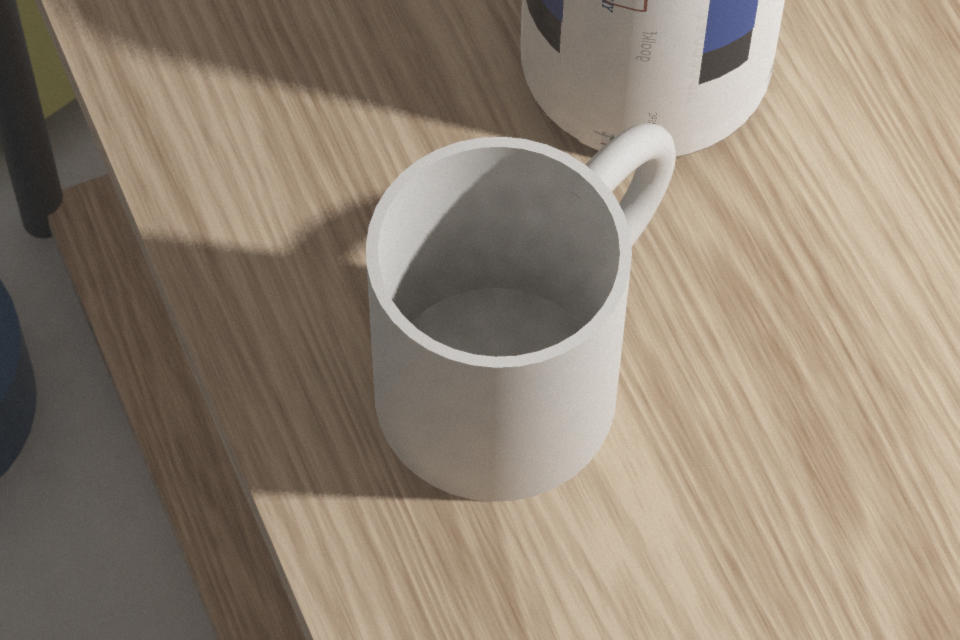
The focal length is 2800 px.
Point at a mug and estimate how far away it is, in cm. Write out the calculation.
Position in the image: (506, 289)
Edge pixels: (367, 264), (623, 326)
Apparent size = sqrt((623 - 367)^2 + (326 - 264)^2) = 263 px
Physical size ≈ 6.7 cm
Distance = focal length * physical size / apparent size = 2800 * 6.7 / 263 = 71.3 cm
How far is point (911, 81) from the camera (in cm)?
82.2
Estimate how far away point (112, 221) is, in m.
1.160
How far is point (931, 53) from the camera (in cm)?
82.7
